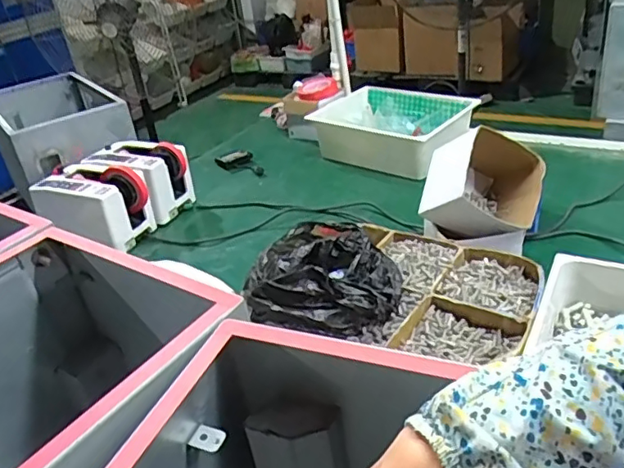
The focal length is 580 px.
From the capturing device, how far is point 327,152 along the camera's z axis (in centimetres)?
145.0

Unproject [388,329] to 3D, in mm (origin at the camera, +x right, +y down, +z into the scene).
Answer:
(99, 123, 741)

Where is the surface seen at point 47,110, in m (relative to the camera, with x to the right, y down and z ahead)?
(-0.801, -0.374, 1.745)

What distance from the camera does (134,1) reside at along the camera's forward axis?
82.56 inches

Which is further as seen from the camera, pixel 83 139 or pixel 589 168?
pixel 83 139

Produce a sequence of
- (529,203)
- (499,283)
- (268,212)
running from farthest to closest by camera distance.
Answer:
1. (268,212)
2. (529,203)
3. (499,283)

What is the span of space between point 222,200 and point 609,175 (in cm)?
84.1

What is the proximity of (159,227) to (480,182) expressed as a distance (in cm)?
67.5

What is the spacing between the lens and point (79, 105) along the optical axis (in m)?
1.780

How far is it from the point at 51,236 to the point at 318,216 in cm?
61.8

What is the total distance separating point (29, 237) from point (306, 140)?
3.240 ft

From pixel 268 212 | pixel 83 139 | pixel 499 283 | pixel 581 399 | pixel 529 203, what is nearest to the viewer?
pixel 581 399

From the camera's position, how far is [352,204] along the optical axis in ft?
4.034

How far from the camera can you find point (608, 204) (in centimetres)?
113.3

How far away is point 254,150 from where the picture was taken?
1.551 metres

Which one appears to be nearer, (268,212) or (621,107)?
(268,212)

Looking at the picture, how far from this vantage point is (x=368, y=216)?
47.02 inches

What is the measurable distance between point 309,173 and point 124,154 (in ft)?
1.384

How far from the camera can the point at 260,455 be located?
50.7 cm

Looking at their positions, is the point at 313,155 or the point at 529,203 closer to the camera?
the point at 529,203

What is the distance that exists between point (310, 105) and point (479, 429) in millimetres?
1261

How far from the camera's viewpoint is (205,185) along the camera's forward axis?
1374 mm

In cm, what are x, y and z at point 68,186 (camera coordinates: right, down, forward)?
(-48.5, -9.5, 114.5)
